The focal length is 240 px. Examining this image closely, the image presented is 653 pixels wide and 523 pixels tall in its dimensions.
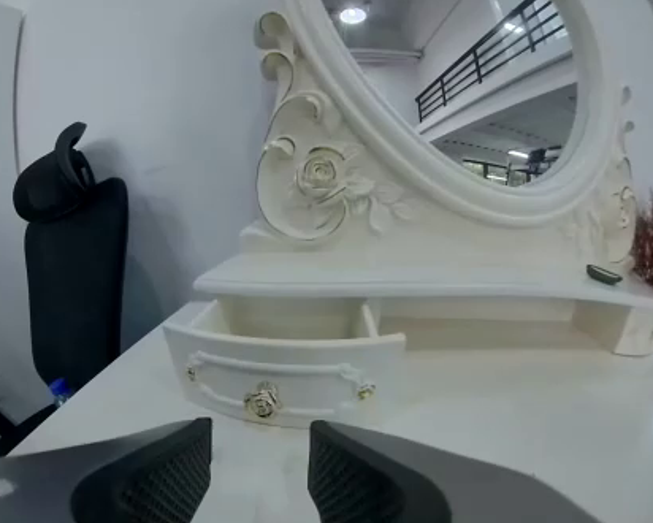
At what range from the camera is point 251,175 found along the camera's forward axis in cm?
37.4

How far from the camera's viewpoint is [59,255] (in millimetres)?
305

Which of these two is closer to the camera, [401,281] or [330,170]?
[401,281]

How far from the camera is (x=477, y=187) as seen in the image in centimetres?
28.7

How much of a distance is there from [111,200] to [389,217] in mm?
417

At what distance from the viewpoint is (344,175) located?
0.948 feet

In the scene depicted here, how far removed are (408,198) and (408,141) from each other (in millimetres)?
66

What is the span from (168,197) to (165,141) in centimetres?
10.5

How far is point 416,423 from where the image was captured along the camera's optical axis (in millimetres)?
163

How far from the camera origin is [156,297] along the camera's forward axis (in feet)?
1.43

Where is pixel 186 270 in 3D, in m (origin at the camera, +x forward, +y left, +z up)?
(0.416, 0.271, -0.009)

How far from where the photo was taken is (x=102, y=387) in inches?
5.99

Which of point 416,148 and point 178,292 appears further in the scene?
point 178,292

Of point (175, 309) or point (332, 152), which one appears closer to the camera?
point (332, 152)

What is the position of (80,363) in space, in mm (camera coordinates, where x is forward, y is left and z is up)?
(277, 467, -181)

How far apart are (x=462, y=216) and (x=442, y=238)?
36 mm

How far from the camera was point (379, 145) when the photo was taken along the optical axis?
280 mm
